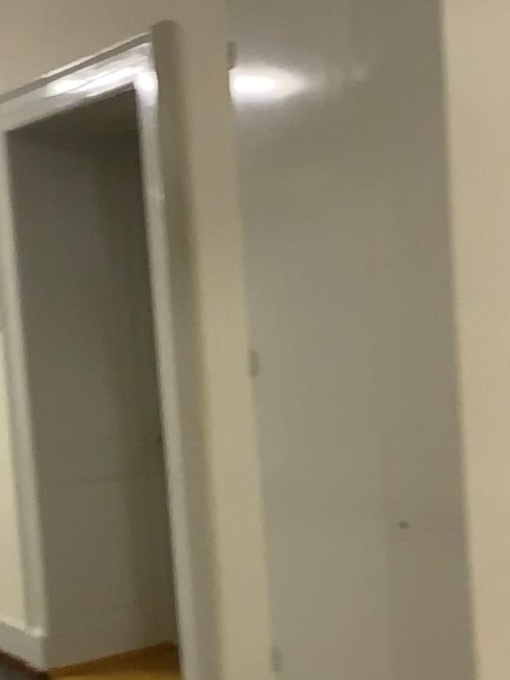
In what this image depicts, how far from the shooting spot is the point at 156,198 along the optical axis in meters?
4.35

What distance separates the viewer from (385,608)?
358 cm

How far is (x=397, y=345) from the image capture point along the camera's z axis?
3.44 meters

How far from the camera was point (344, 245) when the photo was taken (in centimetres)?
358

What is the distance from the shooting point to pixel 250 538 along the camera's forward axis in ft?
13.5

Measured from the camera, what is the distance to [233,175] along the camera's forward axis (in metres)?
4.04

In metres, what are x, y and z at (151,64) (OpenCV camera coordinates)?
(-0.36, -0.95, 4.34)

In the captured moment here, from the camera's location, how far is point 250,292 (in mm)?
4033

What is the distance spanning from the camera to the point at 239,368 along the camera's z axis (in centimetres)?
411

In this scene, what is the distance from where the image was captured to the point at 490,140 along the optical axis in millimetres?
2540
